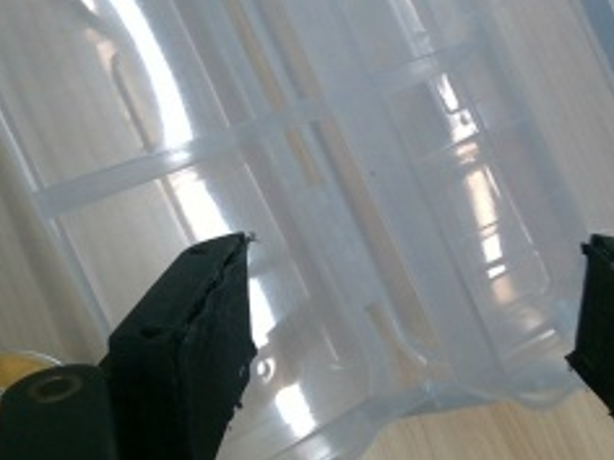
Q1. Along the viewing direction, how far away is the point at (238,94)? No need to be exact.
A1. From where the picture was taken, the point at (238,94) is about 0.32 m away.

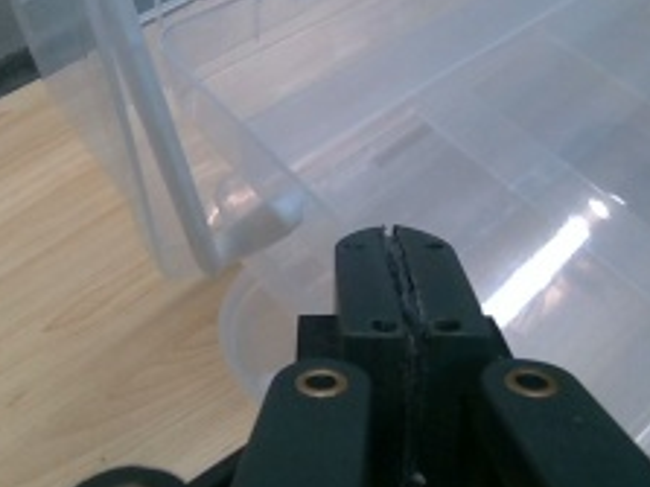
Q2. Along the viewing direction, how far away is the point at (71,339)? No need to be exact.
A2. From where the picture was taken, the point at (71,339) is about 0.33 m away.

